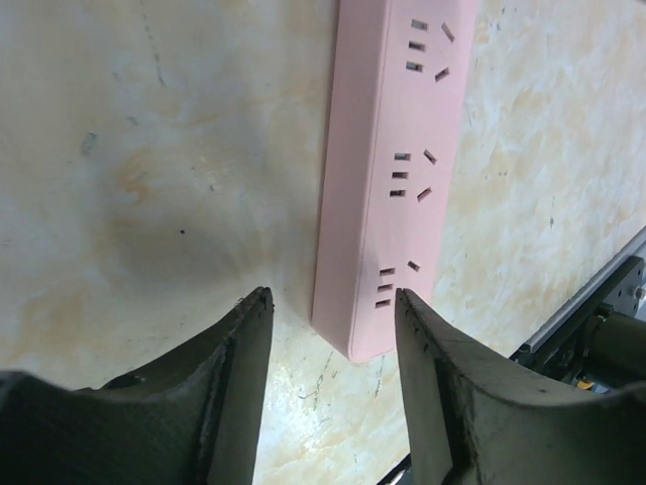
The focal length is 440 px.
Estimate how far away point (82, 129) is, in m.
0.114
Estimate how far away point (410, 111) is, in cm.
14.7
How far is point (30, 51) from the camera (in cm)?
10.4
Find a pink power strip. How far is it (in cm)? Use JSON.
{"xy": [405, 37], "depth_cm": 13.7}
